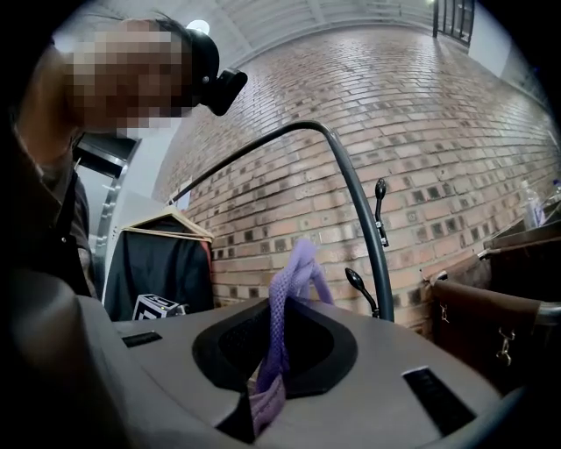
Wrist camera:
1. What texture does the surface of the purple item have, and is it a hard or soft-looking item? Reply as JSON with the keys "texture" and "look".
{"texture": "woven mesh", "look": "soft"}
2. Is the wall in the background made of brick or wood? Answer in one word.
Brick
3. Camera-to-spot at pixel column 353, row 112 range? Answer in mm.
482 millimetres
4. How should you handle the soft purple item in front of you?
Grip it gently but securely and lift it slowly so the fabric doesn't snag or slip.
